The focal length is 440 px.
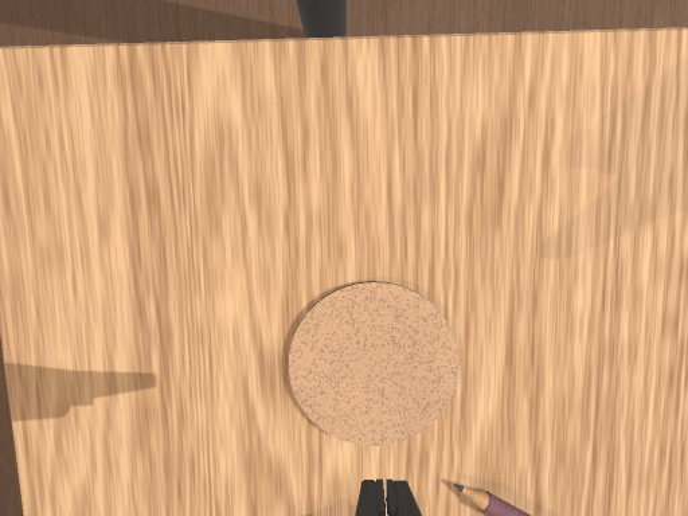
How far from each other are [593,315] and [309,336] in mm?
159

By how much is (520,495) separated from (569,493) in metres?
0.029

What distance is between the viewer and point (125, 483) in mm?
262

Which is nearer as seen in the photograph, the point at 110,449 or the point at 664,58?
the point at 664,58

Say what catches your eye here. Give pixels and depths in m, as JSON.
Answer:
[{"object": "coaster", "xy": [374, 363], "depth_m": 0.248}]

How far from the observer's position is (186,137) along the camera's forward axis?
237 mm

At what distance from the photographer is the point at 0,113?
0.773 feet

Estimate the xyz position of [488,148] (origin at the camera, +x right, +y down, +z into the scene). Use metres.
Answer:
(0.077, -0.059, 0.237)

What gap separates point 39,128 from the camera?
9.31 inches

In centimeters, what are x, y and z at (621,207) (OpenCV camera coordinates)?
(15.1, -2.7, 24.1)

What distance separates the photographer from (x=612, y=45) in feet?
0.755

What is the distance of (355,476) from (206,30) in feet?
3.665

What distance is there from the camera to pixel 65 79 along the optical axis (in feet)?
0.765

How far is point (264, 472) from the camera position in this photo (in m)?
0.261

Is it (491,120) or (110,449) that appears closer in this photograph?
(491,120)

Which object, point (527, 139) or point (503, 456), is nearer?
point (527, 139)

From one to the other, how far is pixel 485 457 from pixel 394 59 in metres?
0.230

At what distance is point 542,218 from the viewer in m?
0.242
